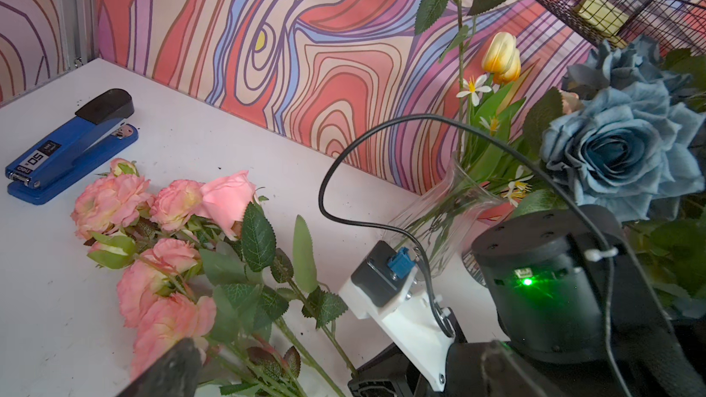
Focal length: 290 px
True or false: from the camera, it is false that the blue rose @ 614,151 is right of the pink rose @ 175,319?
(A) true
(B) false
(B)

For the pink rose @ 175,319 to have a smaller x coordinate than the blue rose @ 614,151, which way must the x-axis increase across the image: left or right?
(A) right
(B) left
(A)

